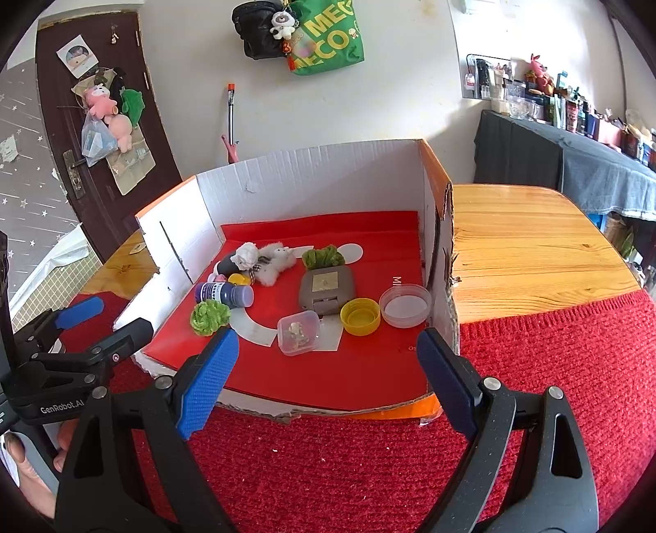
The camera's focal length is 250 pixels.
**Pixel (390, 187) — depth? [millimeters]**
It's 245 mm away.

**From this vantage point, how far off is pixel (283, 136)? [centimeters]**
The depth is 121.2 cm.

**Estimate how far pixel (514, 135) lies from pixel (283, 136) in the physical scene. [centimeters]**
109.4 cm

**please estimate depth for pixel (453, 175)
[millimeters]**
Maybe 1171 mm.

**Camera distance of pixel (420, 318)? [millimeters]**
Somewhere near 174 mm.

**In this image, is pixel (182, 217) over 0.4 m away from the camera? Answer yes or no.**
No.

